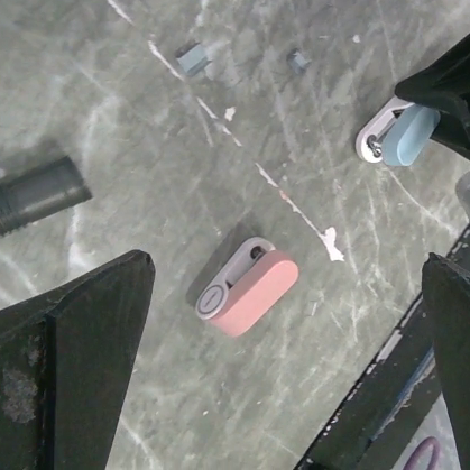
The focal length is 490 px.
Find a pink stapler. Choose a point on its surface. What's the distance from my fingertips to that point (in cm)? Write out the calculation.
Where the fingertips would meet: pixel (285, 260), depth ≈ 14.9 cm
Pink stapler: pixel (246, 288), depth ≈ 29.9 cm
Ahead = object depth − fingertip depth = 29.9 − 14.9 = 15.0 cm
Right of the fingertips ≈ -3.0 cm
Down from the fingertips ≈ 3.5 cm
Distance = √(ahead² + right² + down²) = √(15.0² + (-3.0)² + 3.5²) = 15.7 cm
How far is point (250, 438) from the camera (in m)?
0.373
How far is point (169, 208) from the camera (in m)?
0.293
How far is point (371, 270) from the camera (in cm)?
40.7
